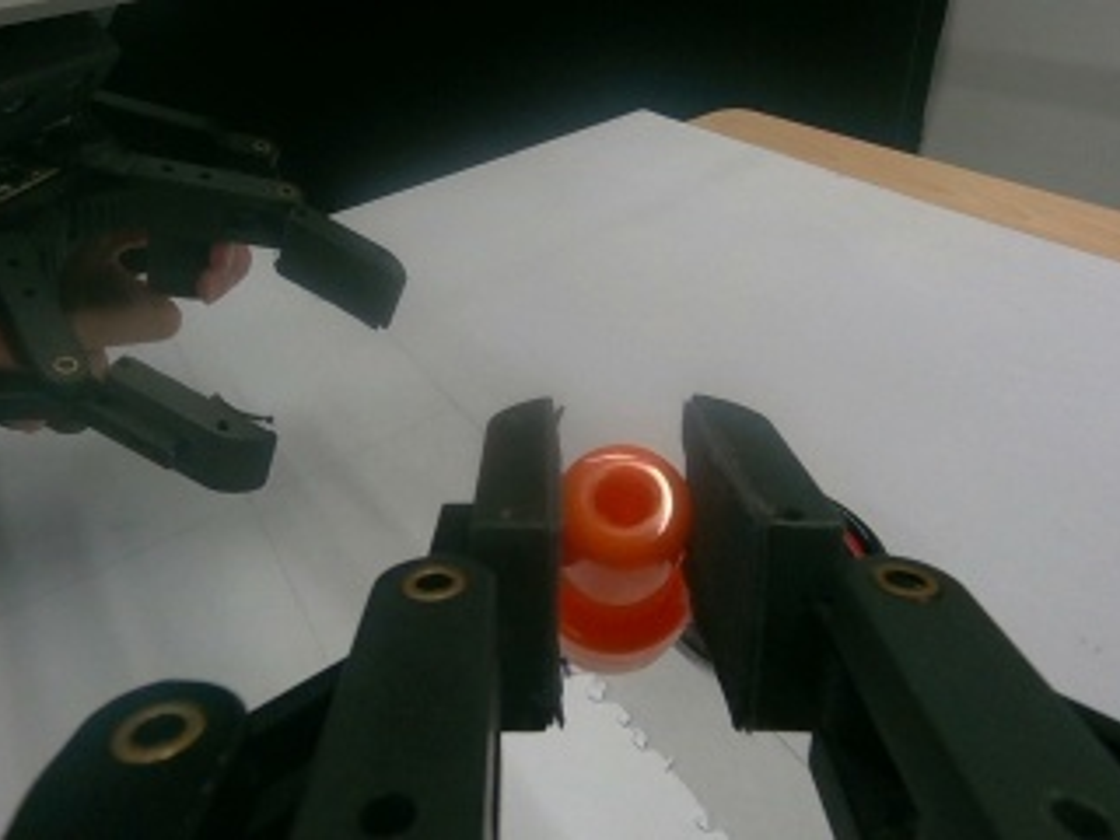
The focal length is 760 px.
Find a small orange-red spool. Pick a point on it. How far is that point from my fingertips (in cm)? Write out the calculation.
Where the fingertips would meet: at (615, 463), depth ≈ 11.2 cm
Small orange-red spool: at (624, 495), depth ≈ 9.6 cm
Forward = object depth - fingertip depth = 9.6 - 11.2 = -1.6 cm
Right of the fingertips ≈ 0.0 cm
Down from the fingertips ≈ 0.3 cm
Straight-line distance = √(forward² + right² + down²) = √((-1.6)² + 0.0² + 0.3²) = 1.6 cm
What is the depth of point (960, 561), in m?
0.239
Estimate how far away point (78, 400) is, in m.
0.171
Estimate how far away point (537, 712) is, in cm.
7.6
